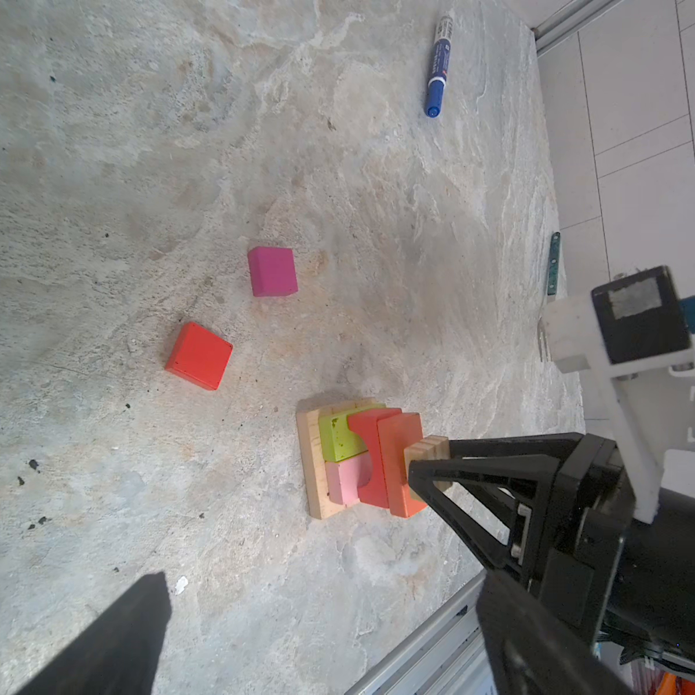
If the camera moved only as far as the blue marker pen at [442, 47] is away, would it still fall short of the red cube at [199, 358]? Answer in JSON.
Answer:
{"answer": "no"}
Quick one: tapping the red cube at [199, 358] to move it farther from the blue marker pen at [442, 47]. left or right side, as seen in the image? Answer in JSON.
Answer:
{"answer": "right"}
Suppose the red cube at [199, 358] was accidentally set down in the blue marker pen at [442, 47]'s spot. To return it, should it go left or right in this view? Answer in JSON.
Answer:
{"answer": "left"}
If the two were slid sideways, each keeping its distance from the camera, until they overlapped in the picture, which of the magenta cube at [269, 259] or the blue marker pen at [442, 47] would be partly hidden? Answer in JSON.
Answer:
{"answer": "the blue marker pen"}
